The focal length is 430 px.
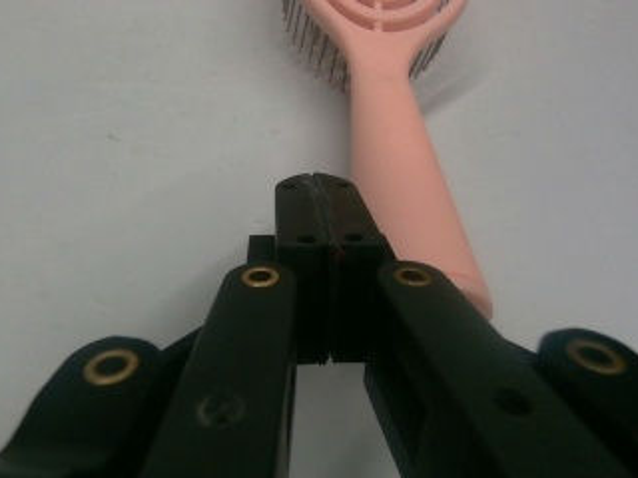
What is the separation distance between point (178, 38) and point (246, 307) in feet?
0.499

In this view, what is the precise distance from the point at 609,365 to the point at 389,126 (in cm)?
7.9

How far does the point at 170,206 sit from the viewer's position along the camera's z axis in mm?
133

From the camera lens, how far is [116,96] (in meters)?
0.156

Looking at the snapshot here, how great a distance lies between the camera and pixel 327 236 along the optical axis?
8.8cm

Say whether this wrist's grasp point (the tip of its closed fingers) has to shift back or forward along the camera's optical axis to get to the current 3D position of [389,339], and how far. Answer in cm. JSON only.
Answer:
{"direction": "back", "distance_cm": 3.2}

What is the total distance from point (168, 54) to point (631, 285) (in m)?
0.186

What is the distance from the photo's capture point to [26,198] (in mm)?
127

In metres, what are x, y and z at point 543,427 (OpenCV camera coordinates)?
(0.026, 0.022, 0.051)

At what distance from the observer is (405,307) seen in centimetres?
7.2

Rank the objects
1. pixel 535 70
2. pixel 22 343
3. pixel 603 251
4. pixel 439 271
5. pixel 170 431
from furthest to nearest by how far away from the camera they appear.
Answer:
pixel 535 70 → pixel 603 251 → pixel 22 343 → pixel 439 271 → pixel 170 431

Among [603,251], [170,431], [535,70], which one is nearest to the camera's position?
[170,431]

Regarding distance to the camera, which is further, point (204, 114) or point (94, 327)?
point (204, 114)

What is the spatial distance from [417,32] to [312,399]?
0.426 feet

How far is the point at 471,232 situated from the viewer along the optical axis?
146 mm

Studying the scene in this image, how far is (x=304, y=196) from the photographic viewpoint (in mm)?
105

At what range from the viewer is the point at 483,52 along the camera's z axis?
7.87 inches

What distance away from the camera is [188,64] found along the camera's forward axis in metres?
0.170

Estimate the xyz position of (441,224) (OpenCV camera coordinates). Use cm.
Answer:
(2.8, -0.3, 10.3)

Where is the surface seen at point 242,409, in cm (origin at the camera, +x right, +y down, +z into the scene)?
(-0.9, 2.1, 5.2)

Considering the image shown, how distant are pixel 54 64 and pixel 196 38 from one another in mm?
57

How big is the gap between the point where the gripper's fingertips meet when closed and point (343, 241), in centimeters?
2.4

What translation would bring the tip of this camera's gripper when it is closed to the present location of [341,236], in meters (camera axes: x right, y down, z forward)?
(0.007, 0.004, -0.020)

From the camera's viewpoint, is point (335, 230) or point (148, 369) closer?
point (148, 369)

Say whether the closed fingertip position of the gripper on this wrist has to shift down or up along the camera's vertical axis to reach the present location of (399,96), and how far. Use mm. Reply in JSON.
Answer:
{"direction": "up", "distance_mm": 39}
